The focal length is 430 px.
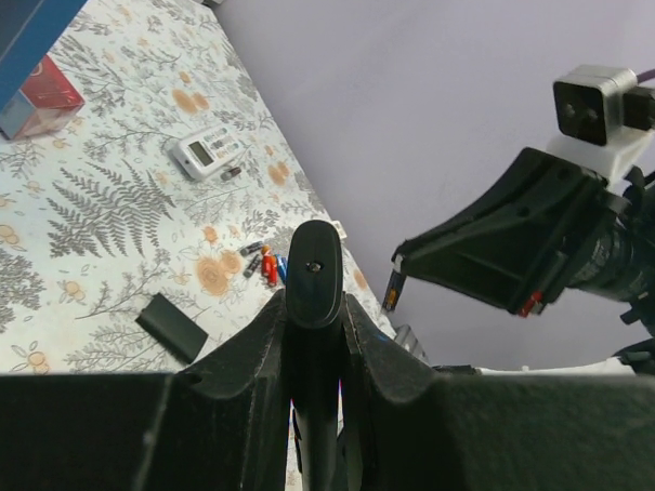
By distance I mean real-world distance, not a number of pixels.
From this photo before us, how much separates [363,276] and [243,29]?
0.54 metres

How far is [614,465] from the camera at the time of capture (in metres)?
0.03

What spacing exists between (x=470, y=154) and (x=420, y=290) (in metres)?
0.27

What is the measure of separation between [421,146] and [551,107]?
0.21 meters

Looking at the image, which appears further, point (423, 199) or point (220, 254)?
point (423, 199)

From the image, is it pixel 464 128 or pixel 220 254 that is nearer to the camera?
pixel 220 254

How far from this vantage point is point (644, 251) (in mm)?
297

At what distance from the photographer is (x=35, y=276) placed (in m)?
0.30

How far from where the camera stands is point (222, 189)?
54.4cm

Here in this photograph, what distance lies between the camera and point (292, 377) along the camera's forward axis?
0.11 m

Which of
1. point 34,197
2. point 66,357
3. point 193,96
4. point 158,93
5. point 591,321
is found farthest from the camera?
point 591,321

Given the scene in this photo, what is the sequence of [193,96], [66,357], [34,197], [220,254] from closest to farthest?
1. [66,357]
2. [34,197]
3. [220,254]
4. [193,96]

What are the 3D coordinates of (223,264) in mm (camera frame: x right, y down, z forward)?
(-117, 21, 477)

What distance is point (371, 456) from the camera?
61 mm

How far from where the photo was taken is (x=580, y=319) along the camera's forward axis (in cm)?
72.7

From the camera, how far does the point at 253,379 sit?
0.235 ft

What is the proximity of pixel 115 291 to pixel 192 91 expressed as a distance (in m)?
0.36

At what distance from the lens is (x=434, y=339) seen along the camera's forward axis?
2.710ft

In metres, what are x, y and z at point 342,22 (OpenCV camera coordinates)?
(0.027, -0.401, 0.762)

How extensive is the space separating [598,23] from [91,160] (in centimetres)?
70.5

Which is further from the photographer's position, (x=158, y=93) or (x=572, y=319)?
(x=572, y=319)

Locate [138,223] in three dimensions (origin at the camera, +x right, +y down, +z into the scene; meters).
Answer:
(-0.180, -0.021, 0.400)

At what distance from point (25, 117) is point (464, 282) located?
1.125 feet
